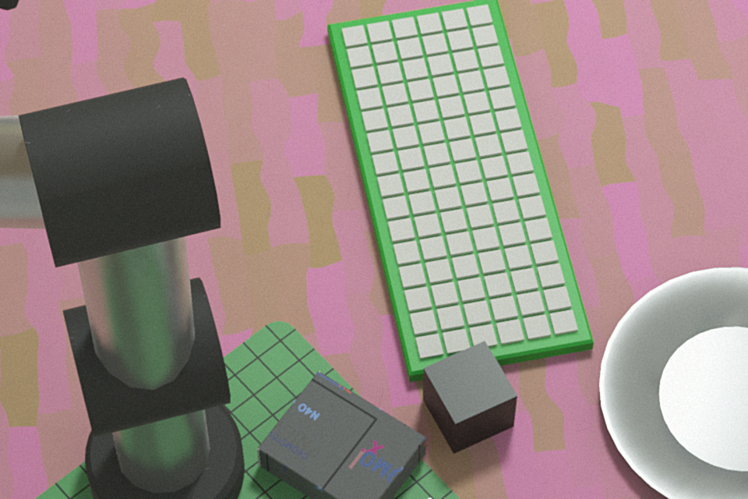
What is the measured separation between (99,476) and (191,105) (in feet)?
1.480

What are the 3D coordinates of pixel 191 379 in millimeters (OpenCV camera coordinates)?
(-110, 78, 1453)

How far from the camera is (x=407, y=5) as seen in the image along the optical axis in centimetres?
182.7

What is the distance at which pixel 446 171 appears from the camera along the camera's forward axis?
1732 mm

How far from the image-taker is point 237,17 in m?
1.822

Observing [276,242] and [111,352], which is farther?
[276,242]

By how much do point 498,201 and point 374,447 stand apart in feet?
0.720

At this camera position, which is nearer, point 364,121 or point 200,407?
point 200,407

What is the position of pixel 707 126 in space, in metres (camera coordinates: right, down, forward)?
(0.244, -0.090, 1.771)

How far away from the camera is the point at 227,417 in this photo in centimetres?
161.2

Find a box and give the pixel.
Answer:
[340,445]

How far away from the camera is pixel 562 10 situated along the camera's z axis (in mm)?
1824

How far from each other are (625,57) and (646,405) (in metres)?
0.294

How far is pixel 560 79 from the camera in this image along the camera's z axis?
70.58 inches

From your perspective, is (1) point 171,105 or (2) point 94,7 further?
(2) point 94,7

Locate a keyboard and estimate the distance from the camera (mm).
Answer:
[456, 186], 1729 mm

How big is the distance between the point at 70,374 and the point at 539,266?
0.336 meters

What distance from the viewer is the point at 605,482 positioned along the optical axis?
1.626 meters

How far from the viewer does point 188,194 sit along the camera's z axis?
120.5 cm
